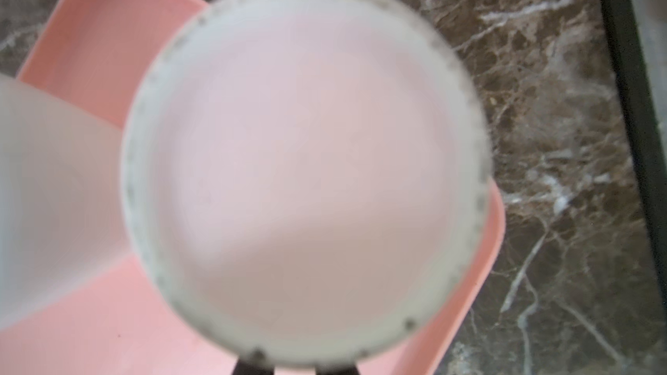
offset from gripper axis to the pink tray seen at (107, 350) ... left: 10.8 cm, down: 6.7 cm
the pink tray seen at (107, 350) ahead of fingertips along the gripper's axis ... 3.1 cm
